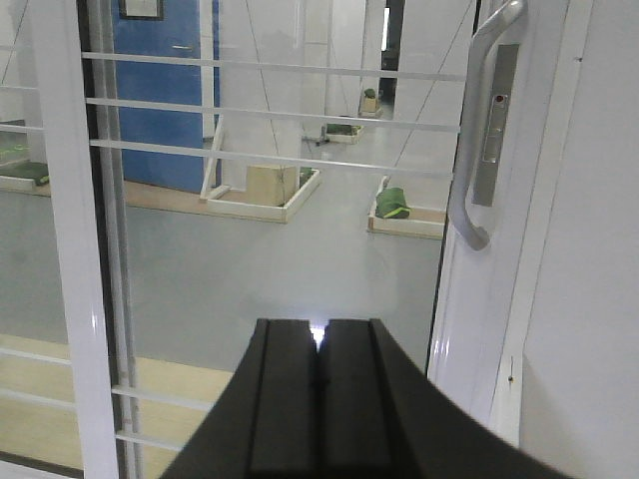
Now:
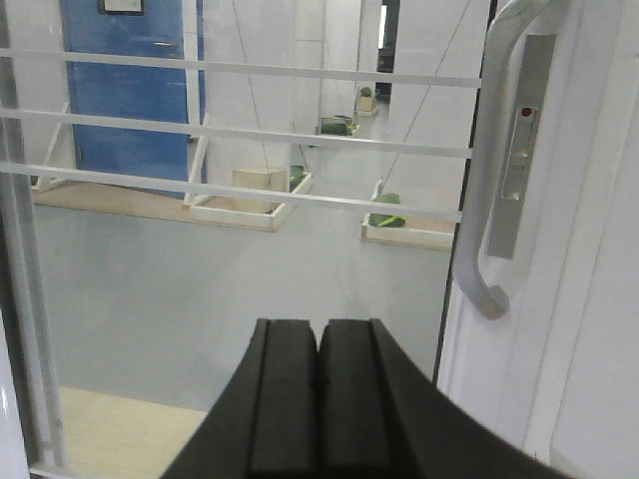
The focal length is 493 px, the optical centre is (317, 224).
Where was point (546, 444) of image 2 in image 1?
[520, 351]
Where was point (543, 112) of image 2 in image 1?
[511, 98]
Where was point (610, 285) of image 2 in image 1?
[563, 226]
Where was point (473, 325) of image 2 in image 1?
[464, 256]
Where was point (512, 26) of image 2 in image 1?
[487, 38]
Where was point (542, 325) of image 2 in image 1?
[514, 257]
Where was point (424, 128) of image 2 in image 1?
[427, 111]
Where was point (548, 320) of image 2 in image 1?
[518, 253]
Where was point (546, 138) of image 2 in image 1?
[514, 117]
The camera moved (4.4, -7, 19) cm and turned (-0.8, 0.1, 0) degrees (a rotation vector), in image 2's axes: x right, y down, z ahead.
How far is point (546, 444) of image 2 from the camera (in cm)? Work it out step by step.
In image 1: (520, 351)
Lens distortion: small
Without the rotation = (520, 351) rotated by (0.8, -0.1, 0) degrees = (518, 344)
Disparity in y = 344 - 444 = -100 px
Pixels from centre = 344 - 224 = 120 px
Depth = (focal length * move down - pixels from centre * move ahead) / disparity = (493 * (-7) - 120 * 19) / (-100) = (-3451 - 2280) / (-100) = -5731 / (-100) = 57.3 cm
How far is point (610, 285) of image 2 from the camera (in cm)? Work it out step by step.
In image 1: (563, 226)
Lens distortion: small
Without the rotation = (563, 226) rotated by (0.8, -0.1, 0) degrees = (562, 219)
Disparity in y = 219 - 285 = -66 px
Pixels from centre = 219 - 224 = -5 px
Depth = (focal length * move down - pixels from centre * move ahead) / disparity = (493 * (-7) - (-5) * 19) / (-66) = (-3451 - (-95)) / (-66) = -3356 / (-66) = 50.8 cm
